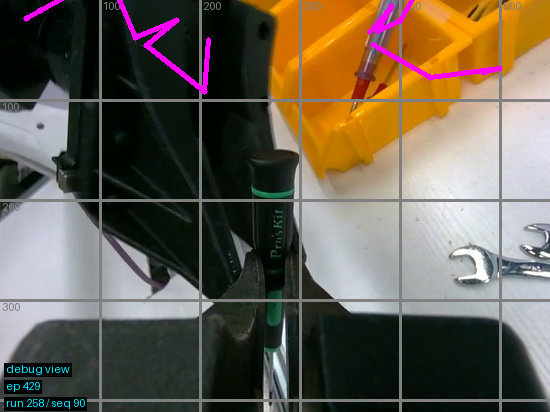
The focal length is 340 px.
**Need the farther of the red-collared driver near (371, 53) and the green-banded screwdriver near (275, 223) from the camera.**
The red-collared driver.

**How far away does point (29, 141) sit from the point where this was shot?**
0.328 metres.

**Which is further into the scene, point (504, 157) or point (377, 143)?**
Point (377, 143).

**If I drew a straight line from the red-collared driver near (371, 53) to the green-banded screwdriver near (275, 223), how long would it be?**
0.296 metres.

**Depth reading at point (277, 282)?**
0.134 metres.

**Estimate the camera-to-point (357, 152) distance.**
0.344 metres.

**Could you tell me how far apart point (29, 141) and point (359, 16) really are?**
0.361 metres.

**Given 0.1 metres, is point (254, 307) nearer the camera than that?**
Yes.

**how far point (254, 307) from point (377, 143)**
0.309 metres.

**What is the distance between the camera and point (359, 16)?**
0.360 metres.

